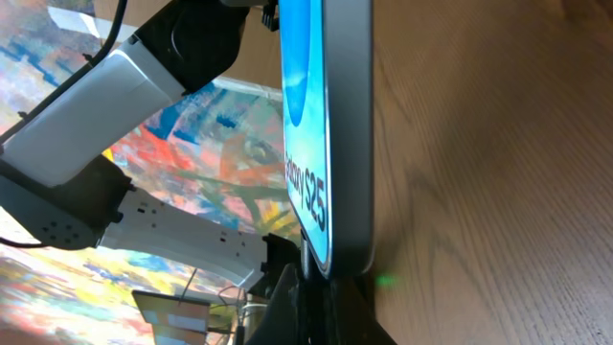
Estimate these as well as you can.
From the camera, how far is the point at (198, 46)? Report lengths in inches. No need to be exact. About 9 in.
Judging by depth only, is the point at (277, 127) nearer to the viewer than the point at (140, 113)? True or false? False.
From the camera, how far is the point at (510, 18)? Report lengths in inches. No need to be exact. About 11 in.
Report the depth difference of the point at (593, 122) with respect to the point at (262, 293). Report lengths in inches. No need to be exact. About -9 in.
